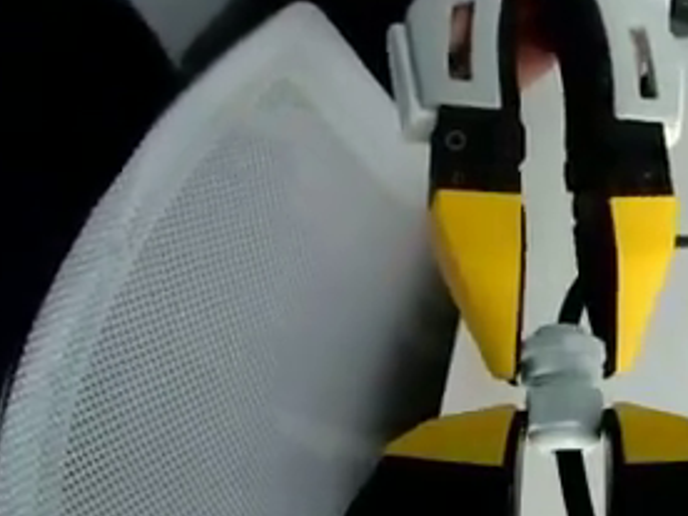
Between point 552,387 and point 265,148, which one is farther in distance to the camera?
point 265,148

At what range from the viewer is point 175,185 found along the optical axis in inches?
10.87

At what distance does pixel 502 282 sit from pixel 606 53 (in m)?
0.073

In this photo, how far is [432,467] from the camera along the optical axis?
85 mm

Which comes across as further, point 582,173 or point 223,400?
point 223,400

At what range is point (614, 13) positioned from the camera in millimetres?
127

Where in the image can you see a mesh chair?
(200, 357)

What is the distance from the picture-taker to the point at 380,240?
0.359m

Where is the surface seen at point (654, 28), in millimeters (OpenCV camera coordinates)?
(89, -68, 125)

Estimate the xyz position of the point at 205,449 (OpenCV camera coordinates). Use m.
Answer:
(-0.082, 0.103, 0.269)

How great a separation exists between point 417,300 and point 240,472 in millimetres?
169

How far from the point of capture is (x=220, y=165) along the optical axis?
292mm

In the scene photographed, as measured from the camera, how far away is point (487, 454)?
0.090m

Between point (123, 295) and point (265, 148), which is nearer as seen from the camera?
point (123, 295)

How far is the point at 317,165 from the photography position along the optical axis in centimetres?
33.3

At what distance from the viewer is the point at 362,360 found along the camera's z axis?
1.090 ft

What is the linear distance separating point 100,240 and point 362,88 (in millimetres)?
195

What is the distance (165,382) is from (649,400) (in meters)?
0.252
